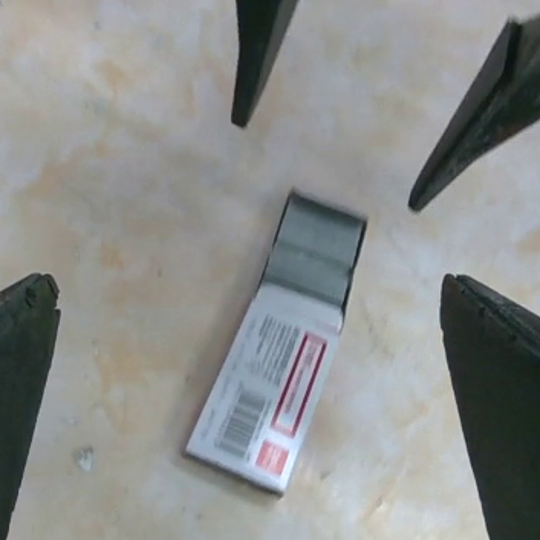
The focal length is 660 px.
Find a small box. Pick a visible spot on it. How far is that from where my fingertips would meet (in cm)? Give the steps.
Where the fingertips would meet: pixel (246, 292), depth ≈ 14.9 cm
Small box: pixel (256, 419), depth ≈ 24.4 cm
Forward = object depth − fingertip depth = 24.4 − 14.9 = 9.5 cm
Right of the fingertips ≈ 0.4 cm
Down from the fingertips ≈ 6.0 cm
Straight-line distance = √(forward² + right² + down²) = √(9.5² + 0.4² + 6.0²) = 11.2 cm
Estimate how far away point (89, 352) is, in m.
0.259
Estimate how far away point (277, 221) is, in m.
0.314
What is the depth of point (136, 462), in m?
0.239
